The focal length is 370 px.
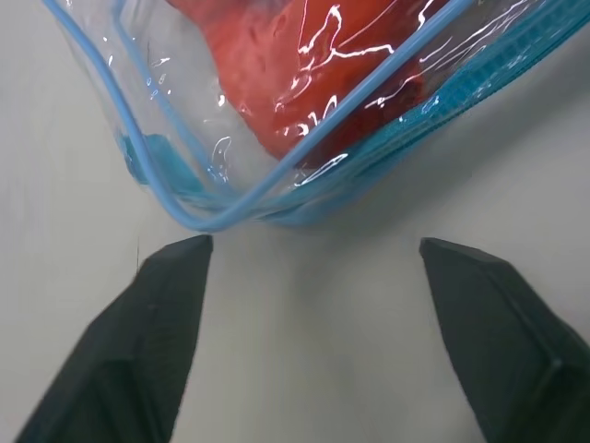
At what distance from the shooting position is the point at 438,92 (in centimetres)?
8.2

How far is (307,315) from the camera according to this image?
5.11 inches

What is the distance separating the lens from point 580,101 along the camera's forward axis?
9.3cm

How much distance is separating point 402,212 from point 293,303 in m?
0.051

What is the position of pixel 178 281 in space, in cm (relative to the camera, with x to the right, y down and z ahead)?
(-2.4, 1.2, 7.5)

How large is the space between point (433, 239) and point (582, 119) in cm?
4.9

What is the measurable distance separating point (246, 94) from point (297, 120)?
2.1 centimetres

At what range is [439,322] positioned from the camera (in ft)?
0.298

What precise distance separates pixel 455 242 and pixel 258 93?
0.233ft

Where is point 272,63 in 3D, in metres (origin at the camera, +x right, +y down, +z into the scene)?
(-0.006, -0.042, 0.096)

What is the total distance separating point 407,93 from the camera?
8.4 cm

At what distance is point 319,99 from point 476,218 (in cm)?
5.8

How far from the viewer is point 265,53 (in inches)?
3.86

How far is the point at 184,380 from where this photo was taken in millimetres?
81

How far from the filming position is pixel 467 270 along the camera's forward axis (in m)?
0.079

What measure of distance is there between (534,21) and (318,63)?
0.154 ft

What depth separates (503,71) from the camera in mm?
80

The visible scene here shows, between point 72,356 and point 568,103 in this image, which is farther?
point 568,103

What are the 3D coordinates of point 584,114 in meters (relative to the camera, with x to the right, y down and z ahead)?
(0.075, -0.028, 0.093)
